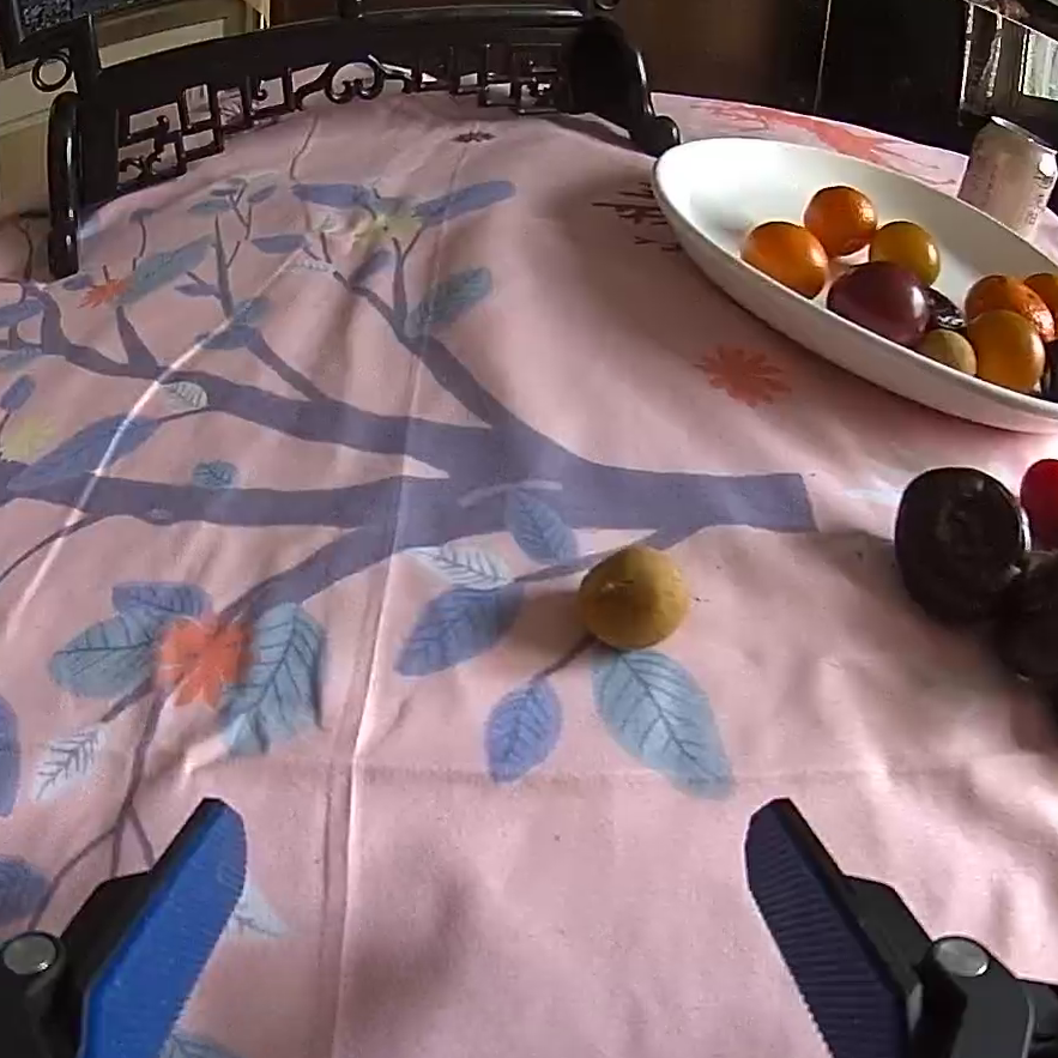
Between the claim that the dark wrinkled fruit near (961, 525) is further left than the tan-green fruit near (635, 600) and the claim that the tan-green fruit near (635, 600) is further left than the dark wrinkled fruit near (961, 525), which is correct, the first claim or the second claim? the second claim
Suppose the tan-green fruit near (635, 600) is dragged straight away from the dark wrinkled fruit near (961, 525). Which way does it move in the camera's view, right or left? left
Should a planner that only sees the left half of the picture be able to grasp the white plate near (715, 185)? no
